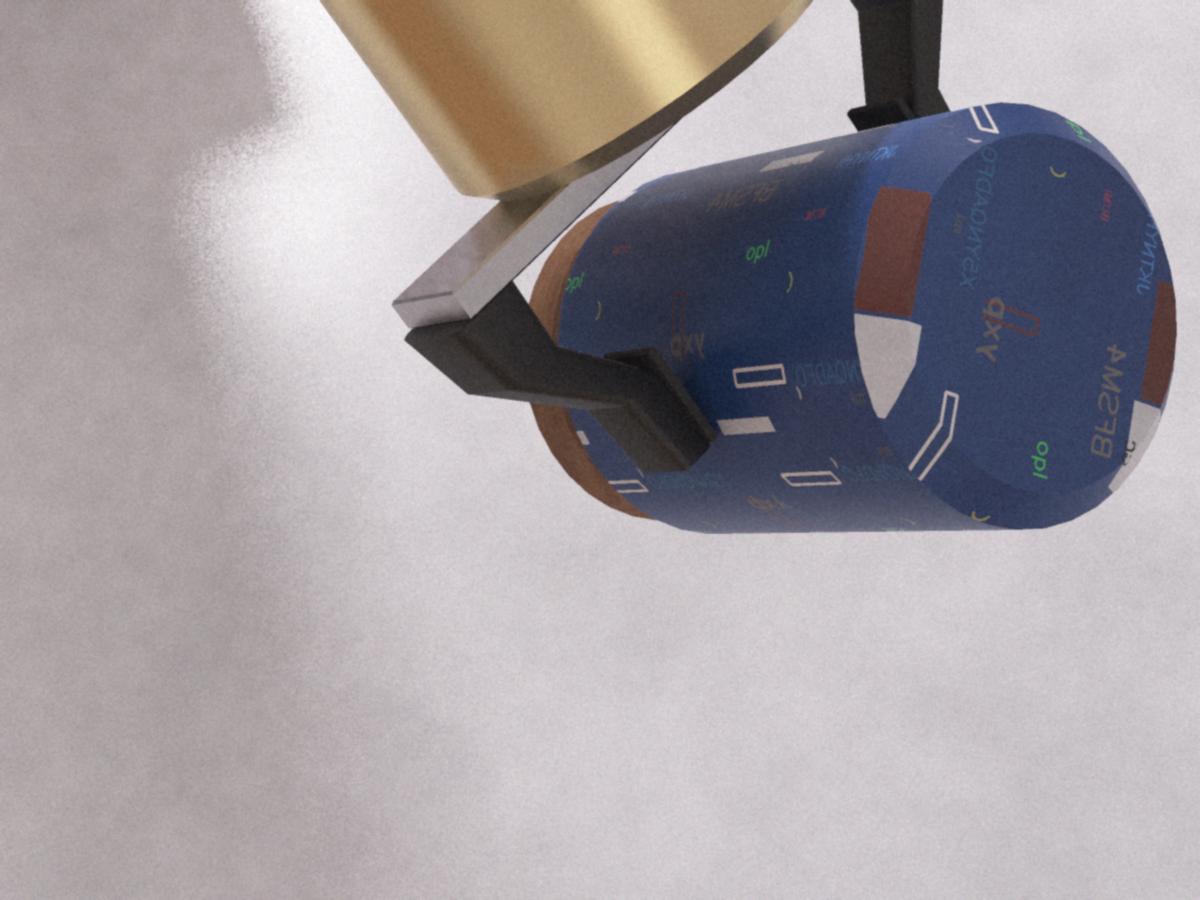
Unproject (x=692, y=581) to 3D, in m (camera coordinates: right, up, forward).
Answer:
(0.024, -0.034, 0.672)

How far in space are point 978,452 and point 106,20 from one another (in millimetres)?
425

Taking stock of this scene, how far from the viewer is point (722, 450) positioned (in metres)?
0.46

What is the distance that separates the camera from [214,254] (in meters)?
0.72

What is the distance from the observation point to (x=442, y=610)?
2.192 feet

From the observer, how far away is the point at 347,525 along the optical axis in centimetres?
68.1

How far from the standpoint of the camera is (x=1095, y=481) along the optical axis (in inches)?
17.10

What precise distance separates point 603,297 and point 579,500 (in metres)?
0.21

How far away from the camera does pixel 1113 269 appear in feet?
1.44

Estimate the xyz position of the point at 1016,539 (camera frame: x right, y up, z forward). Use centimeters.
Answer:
(10.9, -2.3, 67.9)

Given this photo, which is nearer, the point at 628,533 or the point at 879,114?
the point at 879,114

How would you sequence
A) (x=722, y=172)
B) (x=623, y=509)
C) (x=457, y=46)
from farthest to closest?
(x=623, y=509) > (x=722, y=172) > (x=457, y=46)

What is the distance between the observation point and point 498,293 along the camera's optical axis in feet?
1.40

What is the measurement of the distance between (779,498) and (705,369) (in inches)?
1.07

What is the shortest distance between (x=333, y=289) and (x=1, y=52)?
133 millimetres

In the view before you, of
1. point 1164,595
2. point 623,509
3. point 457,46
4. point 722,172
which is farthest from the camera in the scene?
point 1164,595

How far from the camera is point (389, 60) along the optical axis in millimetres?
433

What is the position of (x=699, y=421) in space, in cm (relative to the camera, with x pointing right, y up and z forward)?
(1.7, 0.5, 45.2)

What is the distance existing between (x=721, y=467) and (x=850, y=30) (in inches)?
13.13

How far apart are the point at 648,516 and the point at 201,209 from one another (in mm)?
262

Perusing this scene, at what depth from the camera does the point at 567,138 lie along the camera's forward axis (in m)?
0.42

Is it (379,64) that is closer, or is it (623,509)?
(379,64)
